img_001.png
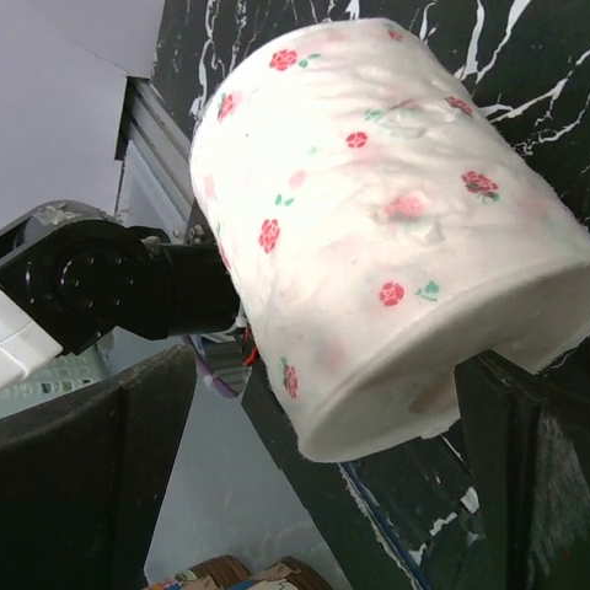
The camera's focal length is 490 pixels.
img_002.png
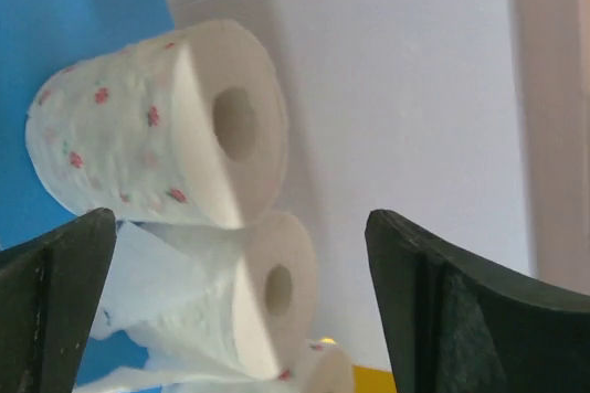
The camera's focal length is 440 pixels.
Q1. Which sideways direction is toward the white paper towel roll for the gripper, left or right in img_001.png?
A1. right

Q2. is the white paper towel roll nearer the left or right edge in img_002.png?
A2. left

